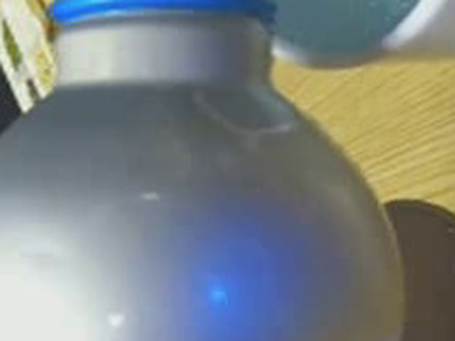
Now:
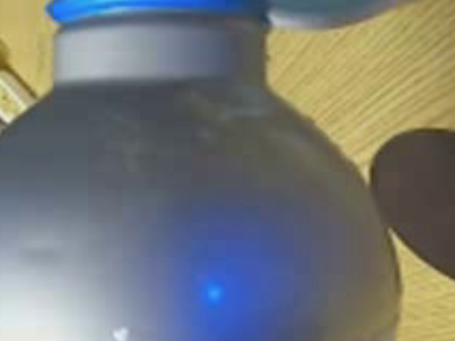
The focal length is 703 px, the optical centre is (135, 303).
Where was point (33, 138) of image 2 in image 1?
moved
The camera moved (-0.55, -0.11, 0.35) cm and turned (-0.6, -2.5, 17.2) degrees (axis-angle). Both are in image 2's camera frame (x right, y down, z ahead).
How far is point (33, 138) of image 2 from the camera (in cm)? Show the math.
Same point in image 1: it moved, so can't triangulate
Depth by eye ≈ 8.6 cm
